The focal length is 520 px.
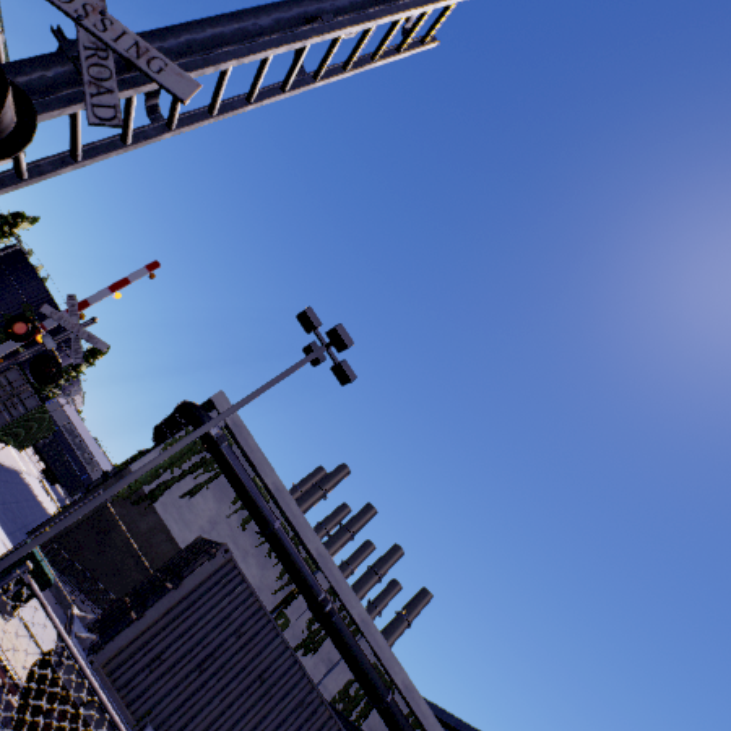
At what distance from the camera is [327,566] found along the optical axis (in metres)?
27.5

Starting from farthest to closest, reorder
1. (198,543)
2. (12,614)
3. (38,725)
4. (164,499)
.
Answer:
(164,499)
(12,614)
(198,543)
(38,725)

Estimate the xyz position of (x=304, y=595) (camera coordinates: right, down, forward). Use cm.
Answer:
(-322, 1117, 2629)

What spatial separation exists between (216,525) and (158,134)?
24.5 meters

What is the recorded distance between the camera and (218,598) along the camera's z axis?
30.0 feet

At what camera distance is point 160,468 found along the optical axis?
2483cm

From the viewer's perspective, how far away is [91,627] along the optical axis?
9.54m

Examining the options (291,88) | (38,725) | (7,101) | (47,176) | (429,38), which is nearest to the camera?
(7,101)

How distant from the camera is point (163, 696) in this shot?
8.43m

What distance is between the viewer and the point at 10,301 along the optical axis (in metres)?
61.5

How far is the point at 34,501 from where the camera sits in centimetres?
3391

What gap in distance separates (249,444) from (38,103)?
80.4 ft

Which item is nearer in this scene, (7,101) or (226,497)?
(7,101)

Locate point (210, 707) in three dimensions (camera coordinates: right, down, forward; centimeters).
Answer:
(-261, 554, 871)

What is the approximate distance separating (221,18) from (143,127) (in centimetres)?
127

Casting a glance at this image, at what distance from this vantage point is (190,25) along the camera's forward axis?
172 inches

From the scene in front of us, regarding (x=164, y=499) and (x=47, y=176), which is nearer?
(x=47, y=176)

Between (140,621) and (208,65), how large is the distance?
27.2ft

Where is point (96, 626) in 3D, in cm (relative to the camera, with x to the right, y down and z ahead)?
(-507, 483, 958)

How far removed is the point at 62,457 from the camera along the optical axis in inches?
2685

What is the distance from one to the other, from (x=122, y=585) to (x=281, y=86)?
24.7m

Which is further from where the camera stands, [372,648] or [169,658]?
[372,648]

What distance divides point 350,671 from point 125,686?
2203 cm
